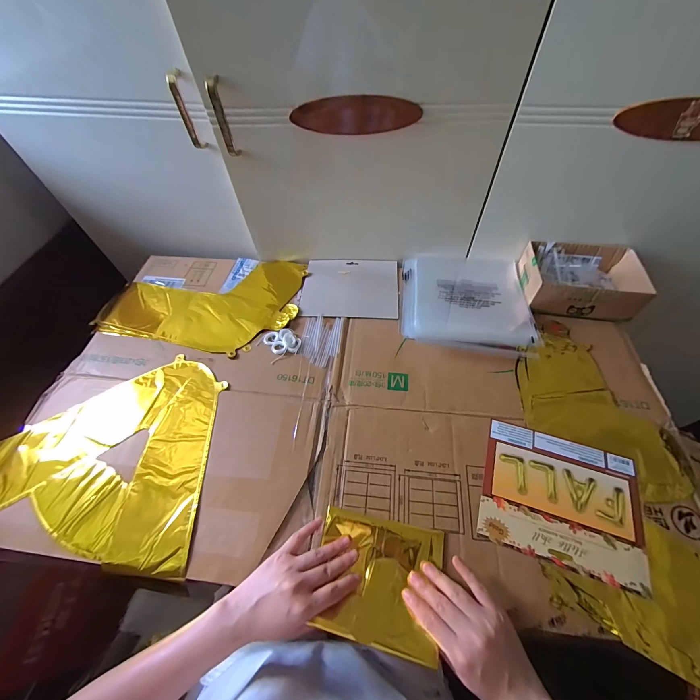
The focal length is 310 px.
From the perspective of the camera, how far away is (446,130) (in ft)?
1.930

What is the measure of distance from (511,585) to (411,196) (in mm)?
660

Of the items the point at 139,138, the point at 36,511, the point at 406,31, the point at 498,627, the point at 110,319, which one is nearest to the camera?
the point at 498,627

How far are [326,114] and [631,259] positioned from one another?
0.597 meters

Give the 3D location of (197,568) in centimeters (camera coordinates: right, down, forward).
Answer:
(-19.0, 27.3, 38.9)

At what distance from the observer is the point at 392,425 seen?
480 mm

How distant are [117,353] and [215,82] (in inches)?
18.91

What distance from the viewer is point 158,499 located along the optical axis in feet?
1.439

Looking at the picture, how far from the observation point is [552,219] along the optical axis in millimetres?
618

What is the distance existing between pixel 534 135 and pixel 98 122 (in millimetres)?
1174

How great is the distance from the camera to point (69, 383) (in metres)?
0.553

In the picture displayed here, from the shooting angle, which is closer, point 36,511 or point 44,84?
point 36,511

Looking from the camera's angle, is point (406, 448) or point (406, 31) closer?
point (406, 448)

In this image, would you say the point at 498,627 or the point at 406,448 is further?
the point at 406,448

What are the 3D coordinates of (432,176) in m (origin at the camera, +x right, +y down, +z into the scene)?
(0.165, -0.349, 0.626)

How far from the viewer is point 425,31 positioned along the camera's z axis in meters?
0.850

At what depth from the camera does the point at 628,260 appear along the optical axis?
58.3cm

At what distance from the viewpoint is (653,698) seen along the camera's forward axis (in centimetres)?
51.7

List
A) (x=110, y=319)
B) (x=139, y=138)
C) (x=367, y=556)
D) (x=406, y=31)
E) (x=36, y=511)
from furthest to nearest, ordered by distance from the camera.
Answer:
(x=139, y=138)
(x=406, y=31)
(x=110, y=319)
(x=36, y=511)
(x=367, y=556)

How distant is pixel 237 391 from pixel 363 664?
0.422 m

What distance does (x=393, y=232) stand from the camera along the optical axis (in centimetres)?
67.2

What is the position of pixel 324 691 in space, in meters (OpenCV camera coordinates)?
(-0.028, 0.374, 0.341)

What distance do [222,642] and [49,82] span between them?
1.455 m
